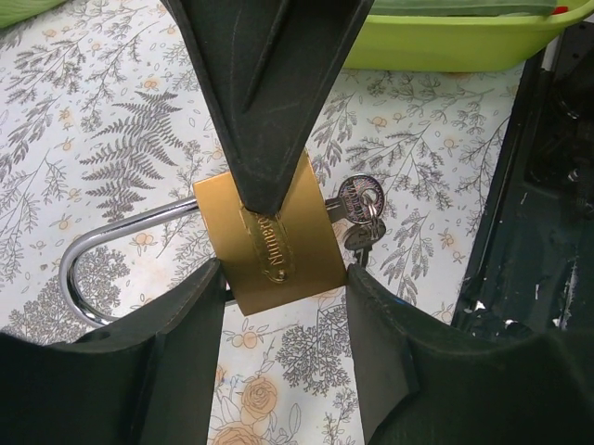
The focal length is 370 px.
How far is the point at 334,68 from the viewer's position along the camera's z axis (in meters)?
0.117

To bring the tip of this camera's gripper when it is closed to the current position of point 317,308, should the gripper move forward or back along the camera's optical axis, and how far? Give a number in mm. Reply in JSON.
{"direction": "forward", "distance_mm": 145}

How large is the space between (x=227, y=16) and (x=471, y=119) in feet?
1.003

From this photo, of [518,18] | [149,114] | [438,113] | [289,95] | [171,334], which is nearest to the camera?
[171,334]

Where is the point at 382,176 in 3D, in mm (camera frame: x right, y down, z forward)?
(85, -45, 331)

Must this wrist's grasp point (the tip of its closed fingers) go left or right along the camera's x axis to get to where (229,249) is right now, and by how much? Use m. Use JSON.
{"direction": "left", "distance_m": 0.021}

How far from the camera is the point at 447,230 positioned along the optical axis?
30.9 cm

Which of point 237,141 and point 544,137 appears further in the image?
point 544,137

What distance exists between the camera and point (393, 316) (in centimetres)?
8.9

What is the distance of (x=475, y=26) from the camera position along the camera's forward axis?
0.286 m

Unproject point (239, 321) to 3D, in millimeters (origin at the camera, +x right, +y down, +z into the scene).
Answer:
(-40, 77, 295)

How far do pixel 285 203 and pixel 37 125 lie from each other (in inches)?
14.93

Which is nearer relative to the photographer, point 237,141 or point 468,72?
point 237,141

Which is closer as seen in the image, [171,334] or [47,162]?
[171,334]

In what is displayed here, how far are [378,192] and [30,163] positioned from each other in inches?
14.83

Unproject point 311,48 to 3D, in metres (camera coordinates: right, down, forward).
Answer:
(0.007, -0.056, 0.115)

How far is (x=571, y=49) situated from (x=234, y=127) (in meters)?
0.409

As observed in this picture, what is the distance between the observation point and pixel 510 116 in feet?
1.127

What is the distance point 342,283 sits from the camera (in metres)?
0.142

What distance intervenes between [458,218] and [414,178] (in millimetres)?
51

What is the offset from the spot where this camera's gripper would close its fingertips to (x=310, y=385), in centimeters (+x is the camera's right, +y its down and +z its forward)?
(1.7, 10.3, 12.5)

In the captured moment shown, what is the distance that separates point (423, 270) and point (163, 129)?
282mm

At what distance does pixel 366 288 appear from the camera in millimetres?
111

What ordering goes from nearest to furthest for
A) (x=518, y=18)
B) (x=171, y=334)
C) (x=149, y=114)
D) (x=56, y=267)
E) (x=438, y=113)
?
(x=171, y=334) → (x=518, y=18) → (x=56, y=267) → (x=438, y=113) → (x=149, y=114)

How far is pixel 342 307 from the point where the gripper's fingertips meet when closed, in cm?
15.7

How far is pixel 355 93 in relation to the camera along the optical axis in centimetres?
36.6

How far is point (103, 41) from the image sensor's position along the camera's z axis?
420 mm
